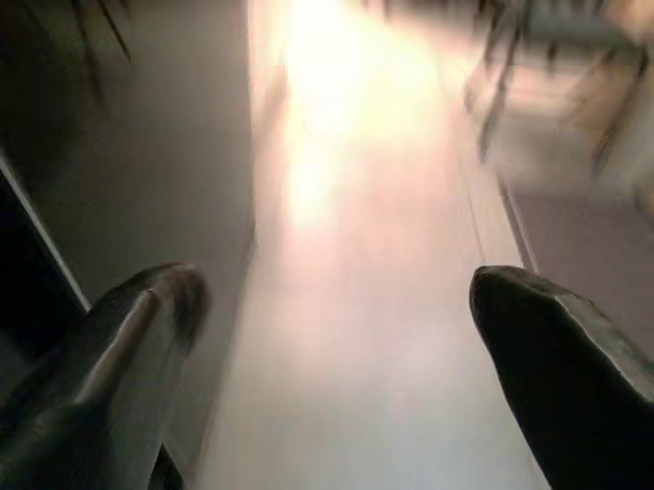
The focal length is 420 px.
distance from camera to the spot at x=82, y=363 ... 0.061 m
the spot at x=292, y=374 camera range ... 0.822 m
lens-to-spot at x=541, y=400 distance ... 0.076 m
